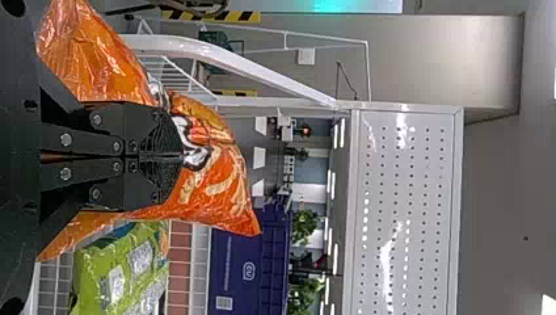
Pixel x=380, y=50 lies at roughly 2.06 meters from the camera.
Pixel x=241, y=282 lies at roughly 1.12 meters from the camera.
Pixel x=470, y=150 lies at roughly 2.56 meters from the camera.
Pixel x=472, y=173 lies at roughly 2.49 meters from the camera.
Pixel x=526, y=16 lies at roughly 1.98 meters from the camera.
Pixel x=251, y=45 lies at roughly 2.14 meters from the camera.
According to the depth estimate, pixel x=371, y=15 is 2.08 meters from the camera.
